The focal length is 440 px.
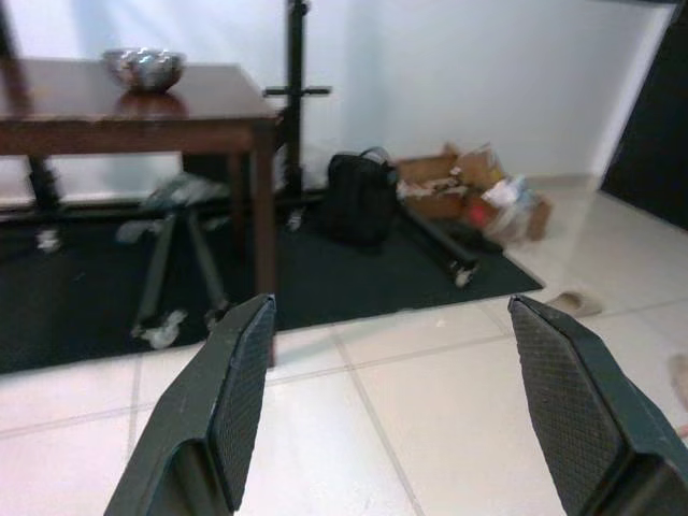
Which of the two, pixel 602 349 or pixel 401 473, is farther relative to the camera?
pixel 401 473

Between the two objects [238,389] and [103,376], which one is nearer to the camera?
[238,389]

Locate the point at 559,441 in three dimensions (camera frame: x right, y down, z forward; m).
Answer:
(0.042, 0.037, 0.085)

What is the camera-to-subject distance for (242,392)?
0.08 metres

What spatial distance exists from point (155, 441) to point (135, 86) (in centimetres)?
95.7

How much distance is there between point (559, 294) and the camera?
1473 millimetres

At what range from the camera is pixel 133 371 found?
1066mm

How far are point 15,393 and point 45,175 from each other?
764 millimetres

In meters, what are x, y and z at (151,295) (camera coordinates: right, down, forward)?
(-0.497, 0.116, 1.124)

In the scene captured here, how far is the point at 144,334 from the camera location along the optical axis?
1086mm

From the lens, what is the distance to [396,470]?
2.857ft

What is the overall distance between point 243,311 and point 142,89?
0.92 m

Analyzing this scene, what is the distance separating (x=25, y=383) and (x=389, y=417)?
2.783 feet

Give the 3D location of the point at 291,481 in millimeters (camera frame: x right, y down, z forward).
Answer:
(-100, 446, 838)

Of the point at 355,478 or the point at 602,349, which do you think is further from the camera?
the point at 355,478

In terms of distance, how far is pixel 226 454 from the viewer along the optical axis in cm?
7.4

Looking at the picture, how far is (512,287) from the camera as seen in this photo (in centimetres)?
148.9

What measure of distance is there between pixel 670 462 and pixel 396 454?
0.93 meters

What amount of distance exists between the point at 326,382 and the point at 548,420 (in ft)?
3.35

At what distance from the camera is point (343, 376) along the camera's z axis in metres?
1.09

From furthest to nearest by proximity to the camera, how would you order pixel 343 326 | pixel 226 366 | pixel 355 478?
pixel 343 326 → pixel 355 478 → pixel 226 366

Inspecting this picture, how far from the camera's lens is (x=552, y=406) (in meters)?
0.09

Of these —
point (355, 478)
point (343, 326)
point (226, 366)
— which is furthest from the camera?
point (343, 326)
